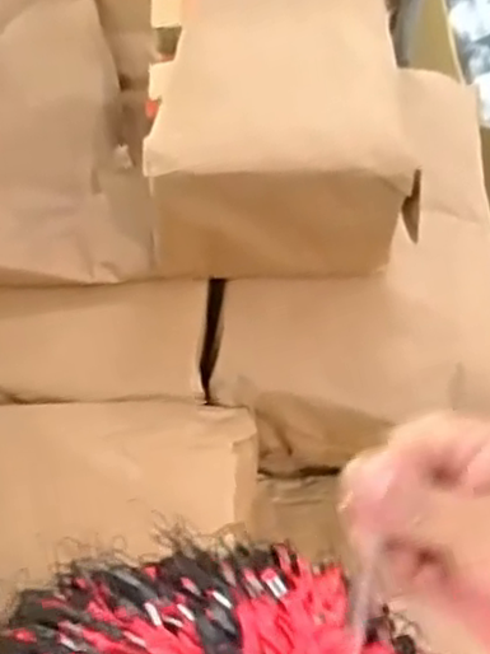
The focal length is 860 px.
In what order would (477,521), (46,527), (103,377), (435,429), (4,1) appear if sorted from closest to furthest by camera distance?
(477,521) → (435,429) → (46,527) → (103,377) → (4,1)

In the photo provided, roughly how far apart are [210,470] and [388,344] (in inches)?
10.95

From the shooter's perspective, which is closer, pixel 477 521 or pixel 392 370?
pixel 477 521

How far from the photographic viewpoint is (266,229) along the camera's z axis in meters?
1.029

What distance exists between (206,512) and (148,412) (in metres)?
0.145

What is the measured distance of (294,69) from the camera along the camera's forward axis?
996mm

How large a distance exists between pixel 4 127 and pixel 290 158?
1.422 feet

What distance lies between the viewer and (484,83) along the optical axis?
1.639m

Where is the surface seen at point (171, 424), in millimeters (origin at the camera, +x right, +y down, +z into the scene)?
(-89, 117, 1015)

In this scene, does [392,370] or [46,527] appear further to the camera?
[392,370]

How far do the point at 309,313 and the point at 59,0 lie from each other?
0.559m

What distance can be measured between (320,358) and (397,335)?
0.331ft

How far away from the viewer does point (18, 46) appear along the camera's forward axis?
3.944 feet

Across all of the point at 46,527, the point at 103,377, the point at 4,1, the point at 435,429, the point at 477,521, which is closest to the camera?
the point at 477,521

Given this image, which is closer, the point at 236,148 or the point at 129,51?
the point at 236,148

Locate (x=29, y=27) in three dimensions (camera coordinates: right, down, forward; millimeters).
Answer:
(-292, -400, 1212)

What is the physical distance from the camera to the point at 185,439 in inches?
39.51

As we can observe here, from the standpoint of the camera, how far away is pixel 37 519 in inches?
37.12

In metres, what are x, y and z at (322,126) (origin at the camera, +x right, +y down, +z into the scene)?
(0.082, -0.211, 0.959)

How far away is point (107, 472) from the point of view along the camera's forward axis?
0.985m

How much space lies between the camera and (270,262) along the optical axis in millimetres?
1082

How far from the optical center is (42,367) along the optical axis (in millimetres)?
1030

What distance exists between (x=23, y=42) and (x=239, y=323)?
1.610ft
